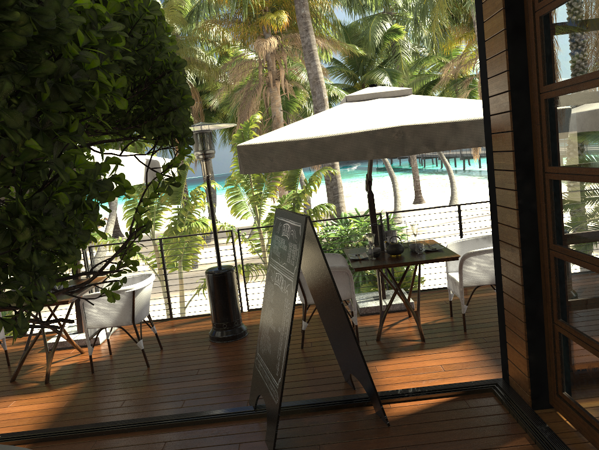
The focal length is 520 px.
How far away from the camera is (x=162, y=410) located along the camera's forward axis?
3.85 meters

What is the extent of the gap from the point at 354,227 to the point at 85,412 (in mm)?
8495

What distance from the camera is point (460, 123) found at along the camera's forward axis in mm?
3674

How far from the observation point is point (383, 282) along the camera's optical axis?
574cm

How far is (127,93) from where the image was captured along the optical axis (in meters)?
1.14

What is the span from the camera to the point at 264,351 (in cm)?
354

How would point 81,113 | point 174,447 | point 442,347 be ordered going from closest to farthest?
1. point 81,113
2. point 174,447
3. point 442,347

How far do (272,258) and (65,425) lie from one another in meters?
1.95

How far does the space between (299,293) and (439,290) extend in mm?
2120

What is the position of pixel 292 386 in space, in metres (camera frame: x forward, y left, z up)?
(4.00, 0.05, -1.32)

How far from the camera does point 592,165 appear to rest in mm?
2531

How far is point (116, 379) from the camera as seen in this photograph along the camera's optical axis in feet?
14.9

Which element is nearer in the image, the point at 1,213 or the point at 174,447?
the point at 1,213

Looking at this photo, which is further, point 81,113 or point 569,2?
point 569,2

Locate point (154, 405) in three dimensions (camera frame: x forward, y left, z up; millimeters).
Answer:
(3950, 1103, -1445)

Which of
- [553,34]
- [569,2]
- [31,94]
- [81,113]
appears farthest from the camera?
[553,34]

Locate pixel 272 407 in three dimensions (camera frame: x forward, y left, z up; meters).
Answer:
(3.20, 0.17, -1.18)

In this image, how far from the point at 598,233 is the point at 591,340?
23.1 inches

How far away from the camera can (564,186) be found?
9.24ft

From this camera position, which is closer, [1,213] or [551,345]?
[1,213]

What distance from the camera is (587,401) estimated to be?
283 centimetres

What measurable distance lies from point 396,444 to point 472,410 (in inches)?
24.6

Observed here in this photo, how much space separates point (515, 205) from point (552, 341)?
84cm
